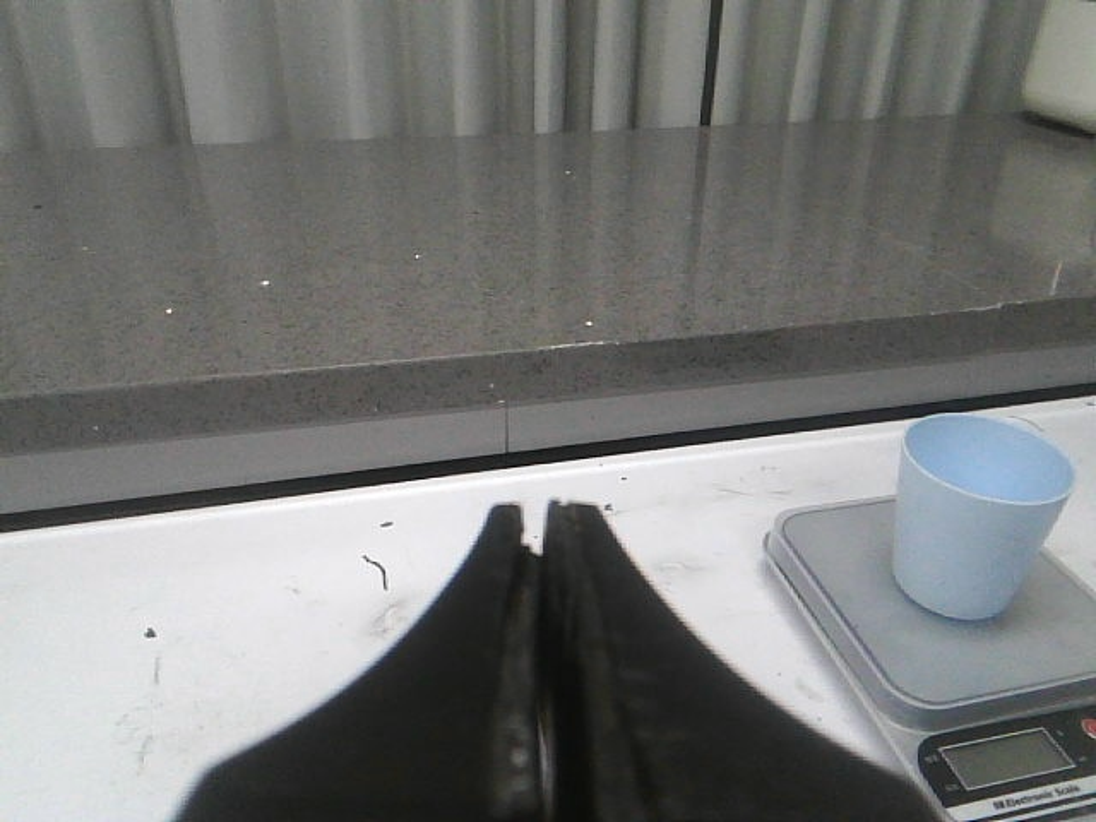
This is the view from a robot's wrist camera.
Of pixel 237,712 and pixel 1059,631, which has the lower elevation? Pixel 237,712
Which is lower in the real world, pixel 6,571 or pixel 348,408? Pixel 6,571
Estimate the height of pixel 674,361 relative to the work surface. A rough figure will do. About 7 centimetres
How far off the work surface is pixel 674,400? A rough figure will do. About 4 centimetres
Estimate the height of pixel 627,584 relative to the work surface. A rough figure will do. About 28 centimetres
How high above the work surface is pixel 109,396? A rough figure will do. About 9 centimetres
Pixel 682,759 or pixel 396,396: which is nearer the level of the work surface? Pixel 396,396
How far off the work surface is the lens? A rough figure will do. About 34 centimetres
